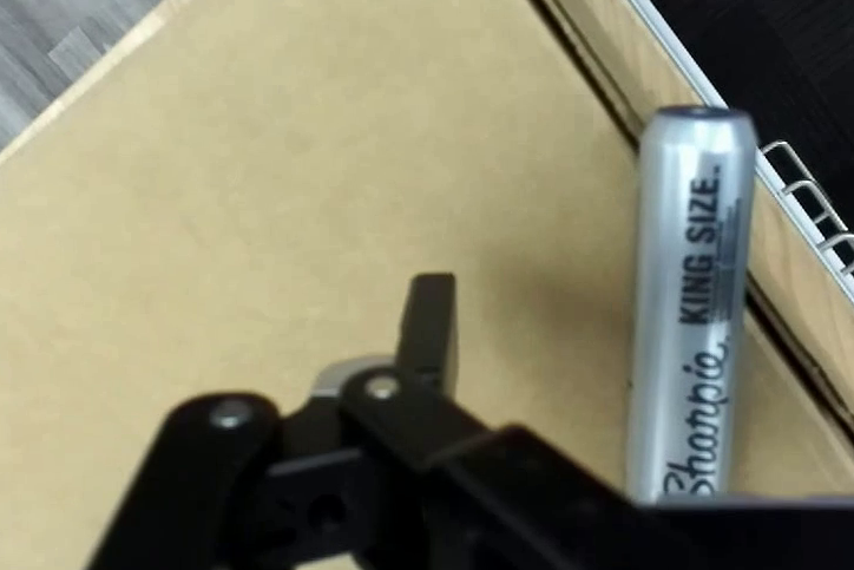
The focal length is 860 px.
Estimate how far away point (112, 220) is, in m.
0.179
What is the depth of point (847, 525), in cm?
9.3
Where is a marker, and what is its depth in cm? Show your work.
Location: (698, 148)
Edge pixels: (635, 303), (744, 307)
Size in the image = √((744 - 635)² + (307 - 303)²) = 109 px
Real size ≈ 2.0 cm
Distance from the camera = focal length · real size / size in the image = 860 · 2.0 / 109 = 15.8 cm
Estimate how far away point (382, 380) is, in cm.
11.6
